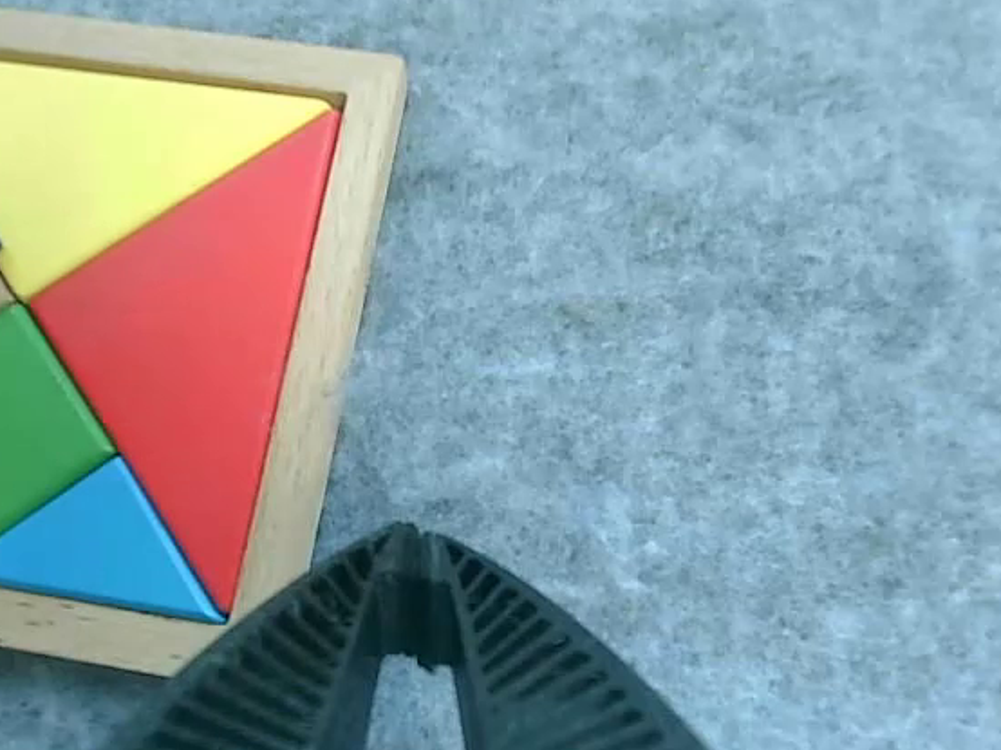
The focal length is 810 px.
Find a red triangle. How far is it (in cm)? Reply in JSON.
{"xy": [170, 329], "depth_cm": 14.5}
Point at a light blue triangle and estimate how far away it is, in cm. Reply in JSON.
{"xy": [94, 546], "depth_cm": 13.5}
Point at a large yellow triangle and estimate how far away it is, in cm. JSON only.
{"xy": [65, 158], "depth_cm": 15.3}
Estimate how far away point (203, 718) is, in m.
0.08
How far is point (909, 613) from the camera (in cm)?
13.8
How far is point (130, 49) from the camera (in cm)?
16.0
